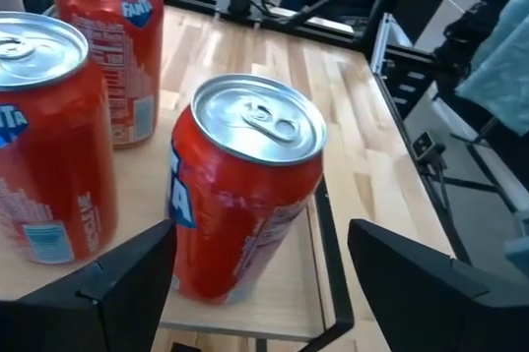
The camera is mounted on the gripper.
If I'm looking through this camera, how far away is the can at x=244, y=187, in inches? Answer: Maybe 4.5in.
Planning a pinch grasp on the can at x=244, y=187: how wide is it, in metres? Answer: That'd be about 0.058m.
